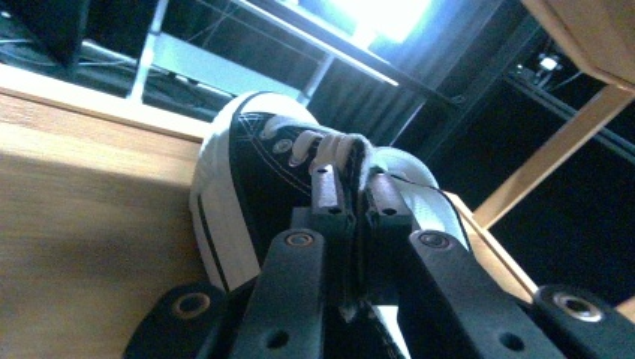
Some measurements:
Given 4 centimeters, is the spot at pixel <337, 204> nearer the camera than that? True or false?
False.

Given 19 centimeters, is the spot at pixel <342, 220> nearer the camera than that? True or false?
True.

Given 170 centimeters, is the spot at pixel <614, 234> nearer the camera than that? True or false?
True.

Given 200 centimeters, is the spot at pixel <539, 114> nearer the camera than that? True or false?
True.

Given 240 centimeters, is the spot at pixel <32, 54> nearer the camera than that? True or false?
True.

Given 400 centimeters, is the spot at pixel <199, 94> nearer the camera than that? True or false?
True.

